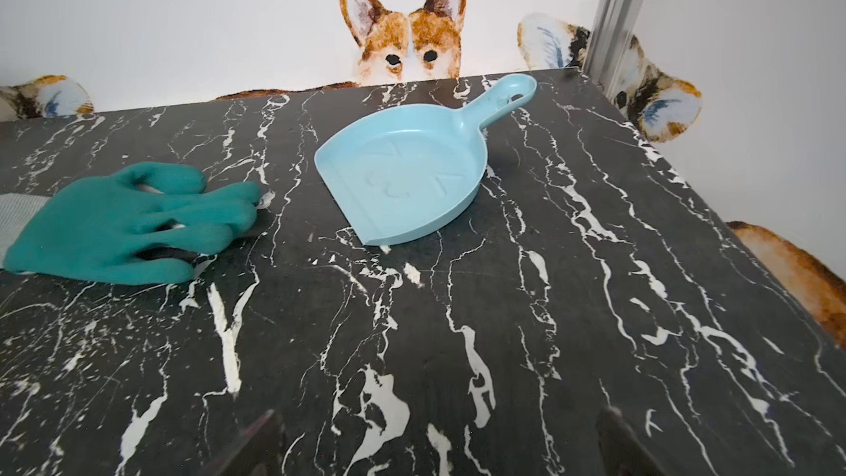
[INFO] sideways offset of the glove @ (83, 237) from fingertips: 25.0 cm to the left
[INFO] axial distance tip to the glove @ (83, 237): 13.5 cm
